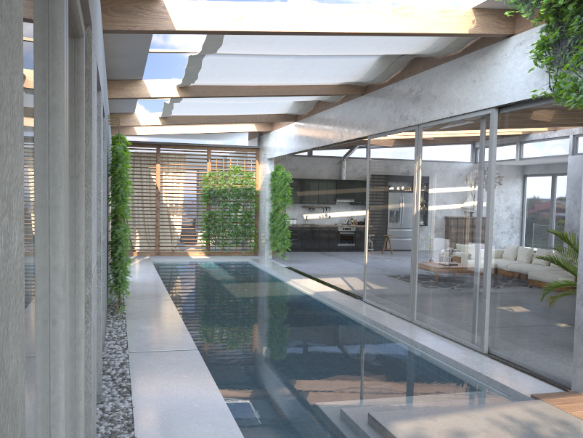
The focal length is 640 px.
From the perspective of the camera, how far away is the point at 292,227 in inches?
789

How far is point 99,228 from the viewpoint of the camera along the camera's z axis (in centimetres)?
510

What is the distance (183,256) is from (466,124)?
38.1ft

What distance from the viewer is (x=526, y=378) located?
622cm

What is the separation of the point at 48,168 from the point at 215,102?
1117 cm

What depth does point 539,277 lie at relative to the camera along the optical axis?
6.38 meters

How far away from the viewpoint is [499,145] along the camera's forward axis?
7.12 metres

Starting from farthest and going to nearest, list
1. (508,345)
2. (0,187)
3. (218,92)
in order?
(218,92) > (508,345) > (0,187)

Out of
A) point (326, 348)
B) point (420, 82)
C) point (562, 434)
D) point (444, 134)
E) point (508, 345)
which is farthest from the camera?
point (420, 82)

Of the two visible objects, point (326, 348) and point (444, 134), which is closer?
point (326, 348)

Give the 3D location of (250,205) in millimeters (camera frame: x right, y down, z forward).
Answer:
(-1174, -388, 18302)

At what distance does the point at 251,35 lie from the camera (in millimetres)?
6856

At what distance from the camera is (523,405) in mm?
5289

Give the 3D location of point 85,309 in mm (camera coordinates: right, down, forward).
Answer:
(-1012, 446, 3152)

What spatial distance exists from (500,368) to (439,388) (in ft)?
3.03

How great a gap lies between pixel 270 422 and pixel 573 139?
3741 millimetres

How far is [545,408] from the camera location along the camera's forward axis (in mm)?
5223

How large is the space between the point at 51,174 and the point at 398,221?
25.9 ft

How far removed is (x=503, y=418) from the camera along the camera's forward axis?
16.3ft

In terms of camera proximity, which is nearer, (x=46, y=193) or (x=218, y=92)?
(x=46, y=193)

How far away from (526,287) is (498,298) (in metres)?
0.52

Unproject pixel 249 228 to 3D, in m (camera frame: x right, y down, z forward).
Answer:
(-1.20, 0.27, 18.40)
